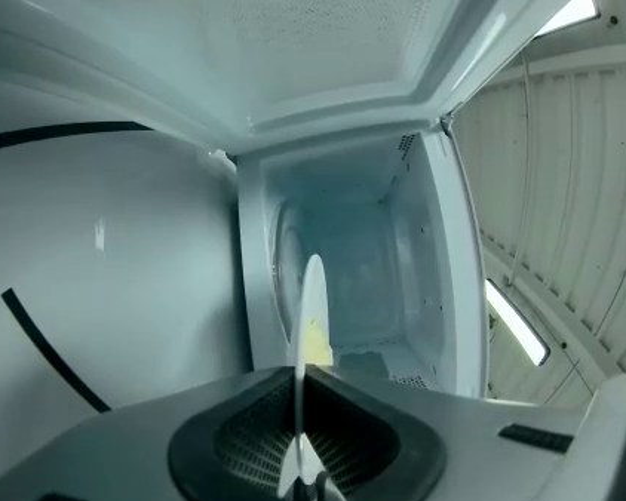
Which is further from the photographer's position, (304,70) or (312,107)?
(312,107)

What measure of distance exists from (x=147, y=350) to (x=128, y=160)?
0.397 ft

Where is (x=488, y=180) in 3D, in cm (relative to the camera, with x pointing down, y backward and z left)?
(-86.4, -232.6, -213.9)

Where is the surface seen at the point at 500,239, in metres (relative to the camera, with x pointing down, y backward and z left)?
(-0.150, -2.302, -2.257)

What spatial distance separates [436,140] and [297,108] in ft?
0.455

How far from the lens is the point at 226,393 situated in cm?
7.0

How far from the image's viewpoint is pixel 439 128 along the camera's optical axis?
0.198 meters

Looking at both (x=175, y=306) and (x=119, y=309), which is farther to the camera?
(x=175, y=306)

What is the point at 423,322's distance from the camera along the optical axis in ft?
1.066

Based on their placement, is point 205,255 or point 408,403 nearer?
point 408,403

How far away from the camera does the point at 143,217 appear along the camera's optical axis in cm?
12.2

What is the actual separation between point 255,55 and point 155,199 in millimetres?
112

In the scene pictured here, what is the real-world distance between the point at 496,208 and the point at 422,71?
306.4 cm

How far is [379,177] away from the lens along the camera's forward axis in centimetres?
33.2

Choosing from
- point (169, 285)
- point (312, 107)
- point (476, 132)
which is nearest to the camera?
point (169, 285)

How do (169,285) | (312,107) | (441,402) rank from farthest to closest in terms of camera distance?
(312,107)
(169,285)
(441,402)

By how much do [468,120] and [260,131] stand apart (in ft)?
11.133

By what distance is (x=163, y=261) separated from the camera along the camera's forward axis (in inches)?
5.38

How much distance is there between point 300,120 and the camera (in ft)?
0.581

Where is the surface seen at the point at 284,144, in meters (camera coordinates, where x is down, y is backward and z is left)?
(-0.111, -0.222, 0.029)

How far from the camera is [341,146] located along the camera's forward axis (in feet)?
0.722

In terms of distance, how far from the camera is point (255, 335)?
208mm

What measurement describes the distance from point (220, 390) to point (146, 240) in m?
0.107
